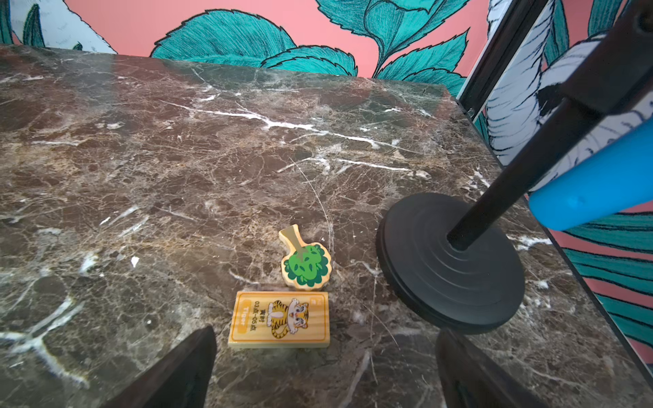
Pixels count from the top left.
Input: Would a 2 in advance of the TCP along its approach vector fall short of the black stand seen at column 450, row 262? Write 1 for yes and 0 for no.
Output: 1
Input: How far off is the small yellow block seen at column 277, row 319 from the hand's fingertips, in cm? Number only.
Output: 5.9
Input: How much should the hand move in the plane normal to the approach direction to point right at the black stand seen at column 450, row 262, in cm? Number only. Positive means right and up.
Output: 10.0, -2.9
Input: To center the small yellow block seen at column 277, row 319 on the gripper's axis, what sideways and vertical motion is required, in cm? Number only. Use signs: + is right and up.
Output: -3.0, -3.4
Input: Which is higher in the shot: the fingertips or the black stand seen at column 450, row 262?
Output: the black stand seen at column 450, row 262
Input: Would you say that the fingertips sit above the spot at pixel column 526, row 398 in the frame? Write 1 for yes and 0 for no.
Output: 1
